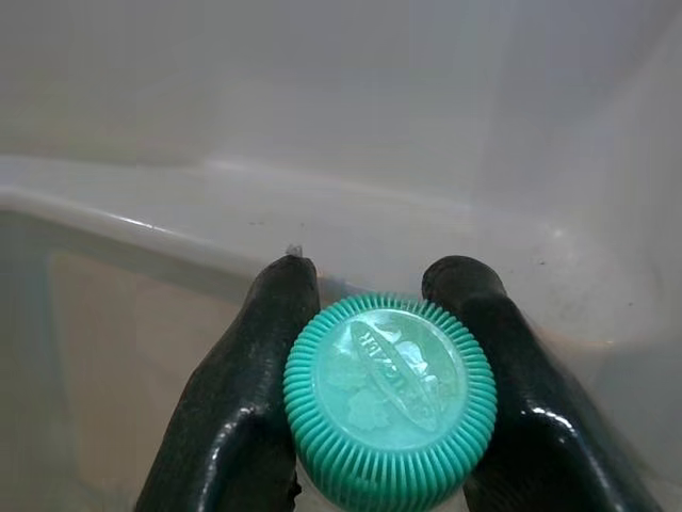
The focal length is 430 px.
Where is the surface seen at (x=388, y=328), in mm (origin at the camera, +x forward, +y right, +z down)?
(68, 8, 12)

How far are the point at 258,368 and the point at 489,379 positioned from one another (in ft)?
0.11

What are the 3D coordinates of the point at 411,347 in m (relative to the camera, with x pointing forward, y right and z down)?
(0.066, 0.011, 0.015)

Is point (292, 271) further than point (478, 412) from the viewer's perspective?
Yes

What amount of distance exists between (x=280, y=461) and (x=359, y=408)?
0.049ft

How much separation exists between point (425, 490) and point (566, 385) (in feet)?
0.08

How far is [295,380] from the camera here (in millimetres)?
62

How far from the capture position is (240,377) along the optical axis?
0.06 metres

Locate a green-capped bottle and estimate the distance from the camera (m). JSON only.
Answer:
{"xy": [390, 400], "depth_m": 0.062}

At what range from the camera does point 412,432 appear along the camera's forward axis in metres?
0.06

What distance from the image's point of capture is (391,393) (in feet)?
0.20

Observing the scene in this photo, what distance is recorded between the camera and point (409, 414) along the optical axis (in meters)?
0.06

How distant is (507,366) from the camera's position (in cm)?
6.4

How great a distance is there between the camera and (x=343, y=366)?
64 mm

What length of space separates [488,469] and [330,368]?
0.098 feet

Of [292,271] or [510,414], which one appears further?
[292,271]

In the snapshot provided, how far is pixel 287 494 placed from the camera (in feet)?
0.22
